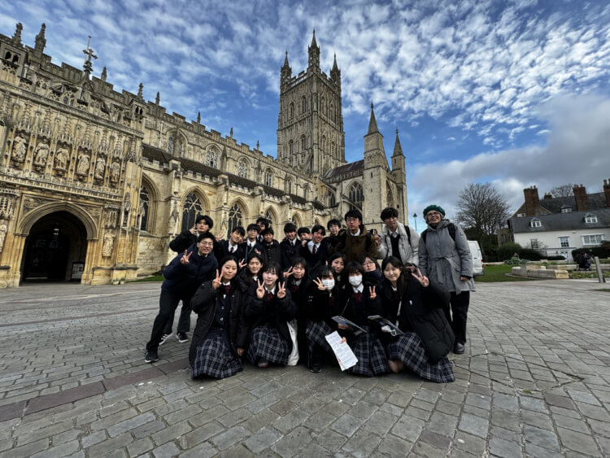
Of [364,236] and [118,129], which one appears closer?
[364,236]

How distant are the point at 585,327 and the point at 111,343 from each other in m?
8.83

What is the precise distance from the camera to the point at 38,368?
10.7 ft

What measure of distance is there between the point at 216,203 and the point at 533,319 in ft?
71.1

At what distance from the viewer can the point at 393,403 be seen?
7.88 feet

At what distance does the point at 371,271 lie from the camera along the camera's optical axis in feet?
11.6

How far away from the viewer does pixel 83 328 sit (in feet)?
17.2

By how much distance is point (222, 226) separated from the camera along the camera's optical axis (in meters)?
21.3

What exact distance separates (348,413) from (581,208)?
163 ft

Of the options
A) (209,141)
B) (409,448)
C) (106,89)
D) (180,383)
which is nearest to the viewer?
(409,448)

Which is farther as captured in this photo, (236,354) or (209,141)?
(209,141)

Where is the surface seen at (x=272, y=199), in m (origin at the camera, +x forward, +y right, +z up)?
(26.75, -3.60, 3.20)

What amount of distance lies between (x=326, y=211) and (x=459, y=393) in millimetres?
32814

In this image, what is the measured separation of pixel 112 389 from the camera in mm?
2730

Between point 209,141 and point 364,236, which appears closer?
point 364,236

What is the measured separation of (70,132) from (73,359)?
17044 mm

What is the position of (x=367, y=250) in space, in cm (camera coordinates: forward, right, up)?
(418, 106, -36)

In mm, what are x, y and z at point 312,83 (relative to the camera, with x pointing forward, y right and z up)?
(47781, 1508, 28420)

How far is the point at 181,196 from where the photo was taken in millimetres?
19922

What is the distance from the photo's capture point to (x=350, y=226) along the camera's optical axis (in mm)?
4242

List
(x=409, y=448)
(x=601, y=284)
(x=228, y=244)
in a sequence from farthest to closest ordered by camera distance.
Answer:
(x=601, y=284)
(x=228, y=244)
(x=409, y=448)

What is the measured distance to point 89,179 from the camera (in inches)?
585

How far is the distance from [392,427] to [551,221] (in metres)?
44.7
